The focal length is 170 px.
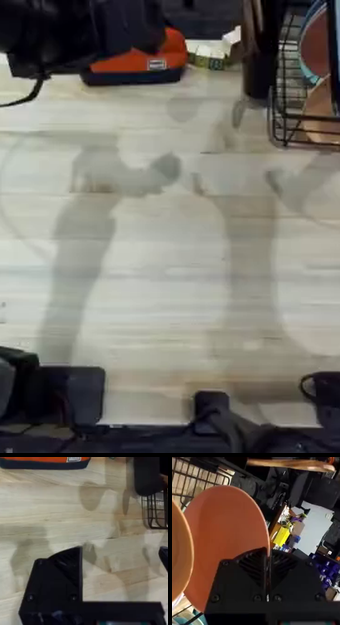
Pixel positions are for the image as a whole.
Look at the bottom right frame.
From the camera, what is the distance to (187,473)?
35.4 centimetres

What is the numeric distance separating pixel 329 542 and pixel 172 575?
15.550 feet

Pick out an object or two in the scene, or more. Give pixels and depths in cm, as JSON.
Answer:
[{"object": "rack", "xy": [184, 475], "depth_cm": 34.9}, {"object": "pale-pink plate", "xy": [231, 537], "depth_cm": 22.1}]

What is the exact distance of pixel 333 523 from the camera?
4408mm

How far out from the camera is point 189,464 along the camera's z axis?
0.35 m

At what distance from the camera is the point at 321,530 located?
442.7cm

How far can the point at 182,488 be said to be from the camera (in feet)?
1.17

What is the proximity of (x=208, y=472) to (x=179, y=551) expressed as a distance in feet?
0.80

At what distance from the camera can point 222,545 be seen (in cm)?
22.7

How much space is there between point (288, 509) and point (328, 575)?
3.66 m

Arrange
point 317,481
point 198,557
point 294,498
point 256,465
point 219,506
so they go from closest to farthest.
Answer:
point 219,506 → point 198,557 → point 256,465 → point 294,498 → point 317,481

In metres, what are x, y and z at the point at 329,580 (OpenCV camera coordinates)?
(2.028, 1.097, 4.646)

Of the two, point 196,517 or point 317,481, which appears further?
point 317,481

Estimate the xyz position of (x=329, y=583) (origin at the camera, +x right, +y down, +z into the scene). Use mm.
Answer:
(2030, 1176, 4652)

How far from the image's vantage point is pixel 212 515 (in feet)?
0.73

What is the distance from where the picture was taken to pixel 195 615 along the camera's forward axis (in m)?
0.54

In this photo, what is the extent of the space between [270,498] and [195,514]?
153.55 inches

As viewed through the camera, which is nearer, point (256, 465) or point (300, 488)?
point (256, 465)
